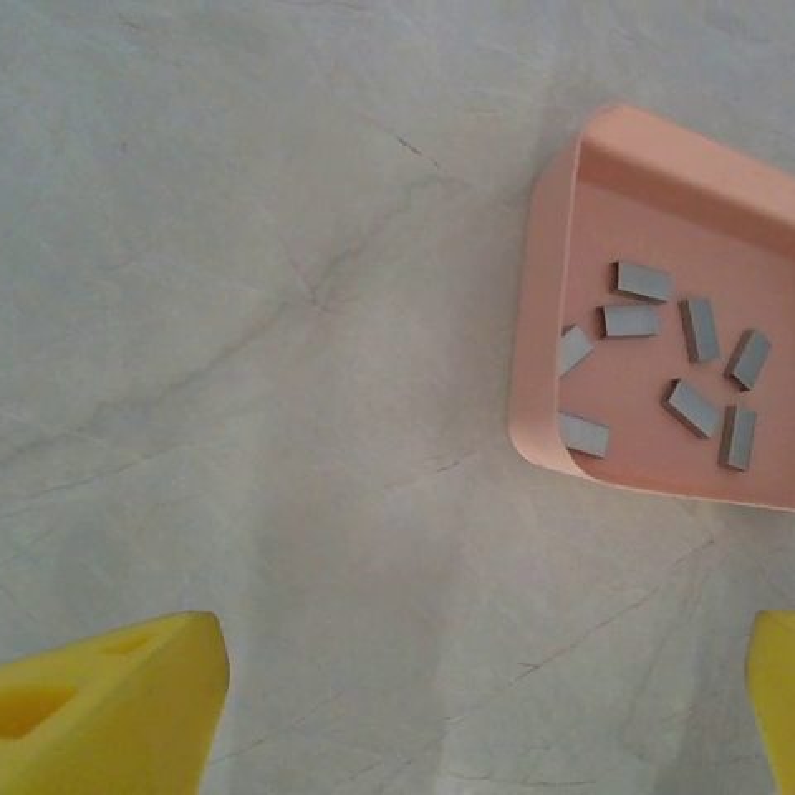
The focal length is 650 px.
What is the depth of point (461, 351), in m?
0.235
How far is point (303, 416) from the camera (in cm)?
20.8
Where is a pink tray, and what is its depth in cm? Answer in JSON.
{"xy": [544, 298], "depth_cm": 21.8}
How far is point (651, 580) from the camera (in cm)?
26.2
